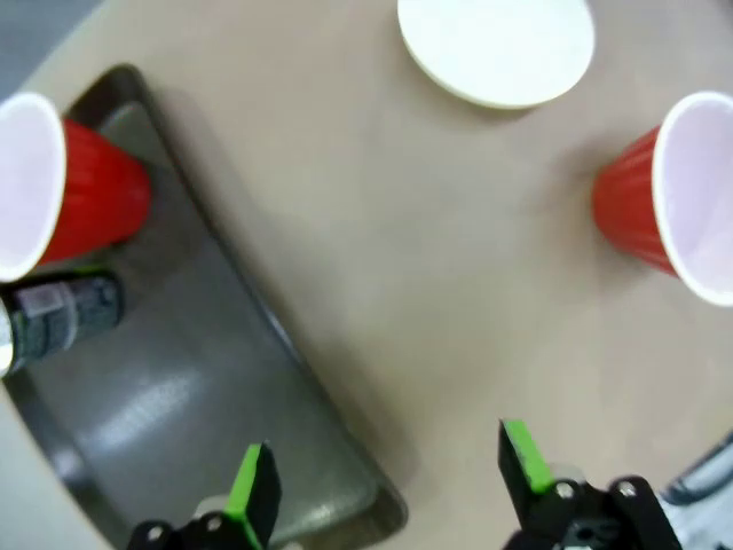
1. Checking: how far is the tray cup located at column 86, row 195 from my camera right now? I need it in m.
0.177 m
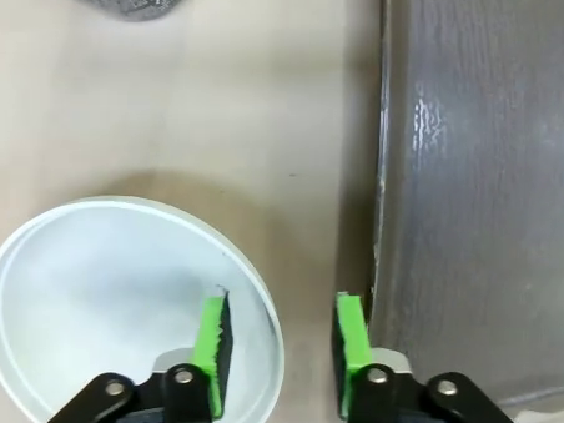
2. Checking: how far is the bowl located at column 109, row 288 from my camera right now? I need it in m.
0.188 m
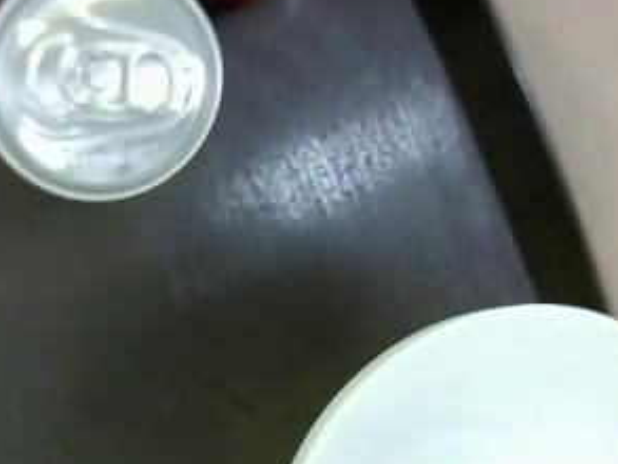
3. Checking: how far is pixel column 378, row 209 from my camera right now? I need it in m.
0.288 m
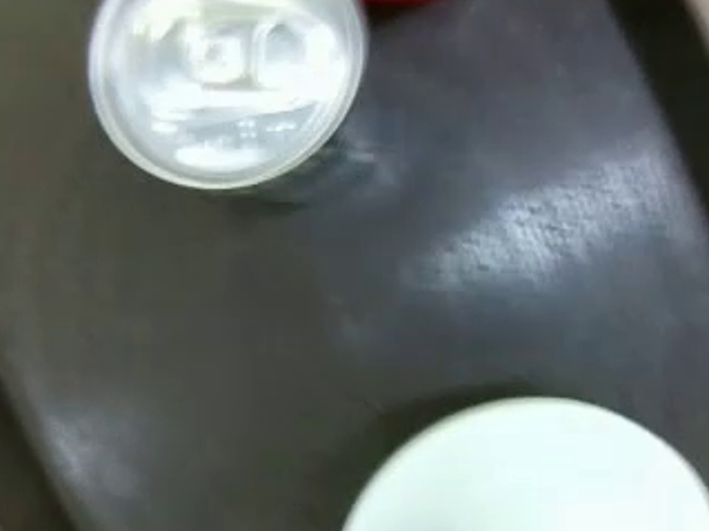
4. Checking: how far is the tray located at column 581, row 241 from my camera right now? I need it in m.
0.263 m
